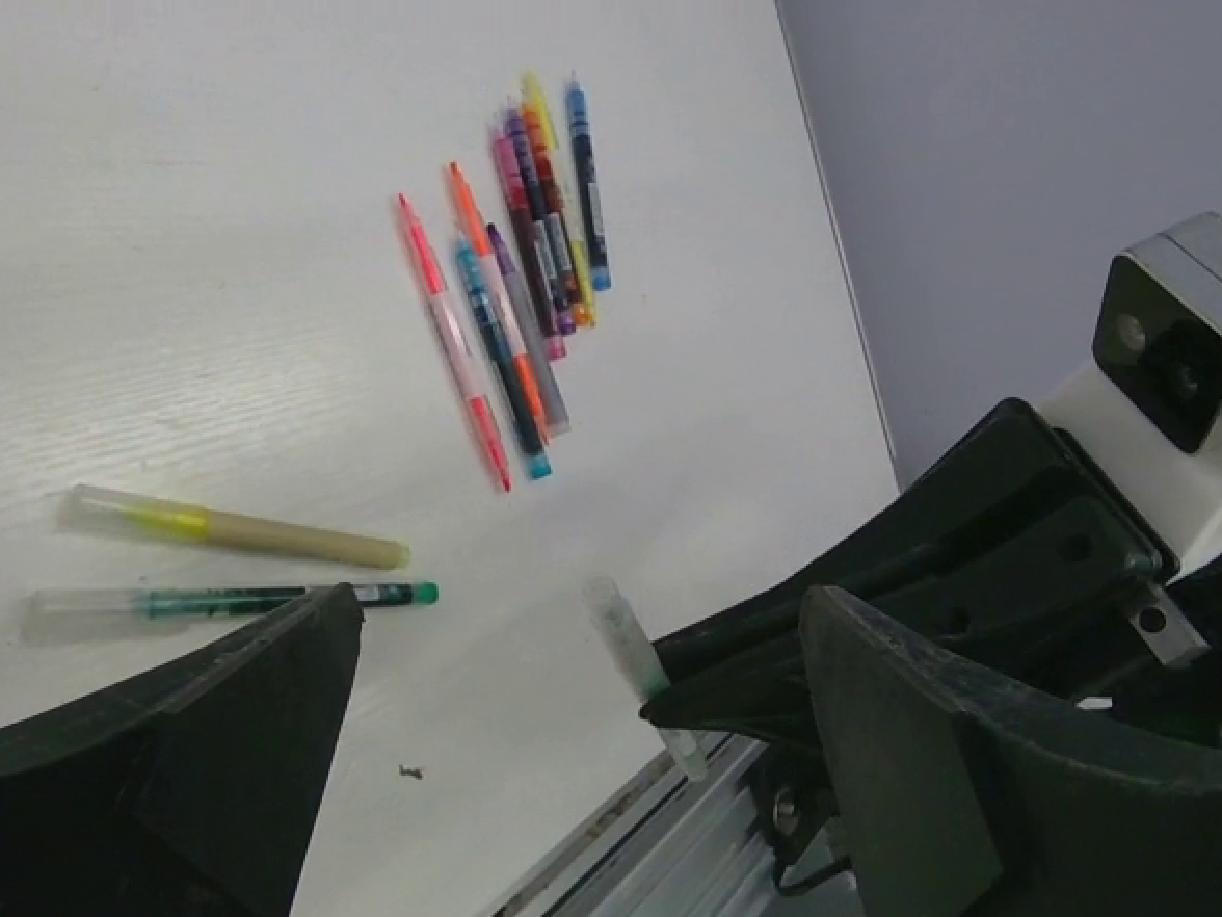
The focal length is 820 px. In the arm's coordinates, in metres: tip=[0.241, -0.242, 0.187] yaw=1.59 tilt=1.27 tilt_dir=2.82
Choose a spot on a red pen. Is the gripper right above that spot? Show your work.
Red pen: at (427, 269)
Spot straight below the gripper: (203, 645)
Error right in the image ≈ 0.074 m
Error up in the image ≈ 0.165 m
Image right, in the arm's axes = (cos(yaw), sin(yaw)) = (cos(1.59), sin(1.59)) = (-0.019, 1.000)
Image up, in the arm's axes = (-sin(yaw), cos(yaw)) = (-1.000, -0.019)
Move = error right × image right + error up × image up = 0.074 × (-0.019, 1.000) + 0.165 × (-1.000, -0.019) = (-0.166, 0.071) m
Target = tip + move = (0.241, -0.242) + (-0.166, 0.071) = (0.075, -0.171) m
Length of the move = √((-0.166)² + 0.071²) = 0.181 m
Lined up (within 0.02 m)? 0.181 ≥ 0.02, so no
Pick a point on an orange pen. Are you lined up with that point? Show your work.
Orange pen: at (468, 213)
Spot straight below the gripper: (203, 645)
Error right in the image ≈ 0.094 m
Error up in the image ≈ 0.201 m
Image right, in the arm's axes = (cos(yaw), sin(yaw)) = (cos(1.59), sin(1.59)) = (-0.019, 1.000)
Image up, in the arm's axes = (-sin(yaw), cos(yaw)) = (-1.000, -0.019)
Move = error right × image right + error up × image up = 0.094 × (-0.019, 1.000) + 0.201 × (-1.000, -0.019) = (-0.203, 0.090) m
Target = tip + move = (0.241, -0.242) + (-0.203, 0.090) = (0.038, -0.152) m
Length of the move = √((-0.203)² + 0.090²) = 0.222 m
Lined up (within 0.02 m)? 0.222 ≥ 0.02, so no
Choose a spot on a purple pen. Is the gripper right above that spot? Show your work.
Purple pen: at (555, 414)
Spot straight below the gripper: (203, 645)
Error right in the image ≈ 0.152 m
Error up in the image ≈ 0.117 m
Image right, in the arm's axes = (cos(yaw), sin(yaw)) = (cos(1.59), sin(1.59)) = (-0.019, 1.000)
Image up, in the arm's axes = (-sin(yaw), cos(yaw)) = (-1.000, -0.019)
Move = error right × image right + error up × image up = 0.152 × (-0.019, 1.000) + 0.117 × (-1.000, -0.019) = (-0.120, 0.150) m
Target = tip + move = (0.241, -0.242) + (-0.120, 0.150) = (0.121, -0.092) m
Length of the move = √((-0.120)² + 0.150²) = 0.192 m
Lined up (within 0.02 m)? 0.192 ≥ 0.02, so no
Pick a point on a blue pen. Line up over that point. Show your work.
Blue pen: at (483, 306)
Spot straight below the gripper: (203, 645)
Error right in the image ≈ 0.105 m
Error up in the image ≈ 0.158 m
Image right, in the arm's axes = (cos(yaw), sin(yaw)) = (cos(1.59), sin(1.59)) = (-0.019, 1.000)
Image up, in the arm's axes = (-sin(yaw), cos(yaw)) = (-1.000, -0.019)
Move = error right × image right + error up × image up = 0.105 × (-0.019, 1.000) + 0.158 × (-1.000, -0.019) = (-0.160, 0.102) m
Target = tip + move = (0.241, -0.242) + (-0.160, 0.102) = (0.081, -0.140) m
Length of the move = √((-0.160)² + 0.102²) = 0.190 m
Lined up before moving (within 0.02 m)? 0.190 ≥ 0.02, so no
